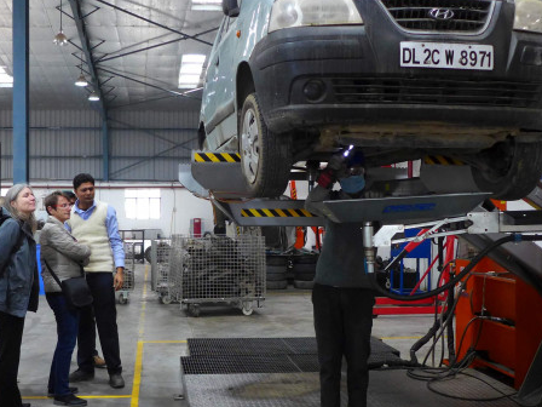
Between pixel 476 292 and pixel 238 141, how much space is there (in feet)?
7.82

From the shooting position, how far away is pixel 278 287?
37.8ft

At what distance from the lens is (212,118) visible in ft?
13.5

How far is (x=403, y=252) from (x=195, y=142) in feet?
69.5

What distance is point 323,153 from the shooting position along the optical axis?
10.1ft

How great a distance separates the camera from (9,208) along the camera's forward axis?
3821mm

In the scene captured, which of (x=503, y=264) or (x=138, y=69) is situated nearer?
(x=503, y=264)

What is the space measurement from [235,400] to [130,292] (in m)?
7.53

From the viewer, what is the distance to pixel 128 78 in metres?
18.0

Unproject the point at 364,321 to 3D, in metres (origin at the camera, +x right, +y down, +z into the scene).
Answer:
(0.47, 0.60, 3.05)

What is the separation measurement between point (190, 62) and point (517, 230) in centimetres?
1568

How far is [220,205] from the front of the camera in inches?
150

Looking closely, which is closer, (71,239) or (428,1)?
(428,1)

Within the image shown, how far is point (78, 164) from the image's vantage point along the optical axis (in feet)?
77.8

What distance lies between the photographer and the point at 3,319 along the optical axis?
368 centimetres

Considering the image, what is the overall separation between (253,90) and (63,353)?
2427 millimetres

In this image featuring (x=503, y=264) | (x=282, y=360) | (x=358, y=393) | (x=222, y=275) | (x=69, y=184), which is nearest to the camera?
(x=358, y=393)

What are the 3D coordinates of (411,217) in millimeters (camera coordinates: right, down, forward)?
(670, 67, 2930)

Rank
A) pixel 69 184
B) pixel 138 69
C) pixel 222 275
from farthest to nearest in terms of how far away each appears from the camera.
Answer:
pixel 69 184
pixel 138 69
pixel 222 275

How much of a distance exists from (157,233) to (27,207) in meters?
19.2

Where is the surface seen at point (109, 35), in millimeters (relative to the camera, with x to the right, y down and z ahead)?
(-4222, -4381, 15085)

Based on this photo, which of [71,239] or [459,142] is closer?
[459,142]

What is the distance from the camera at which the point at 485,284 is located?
178 inches
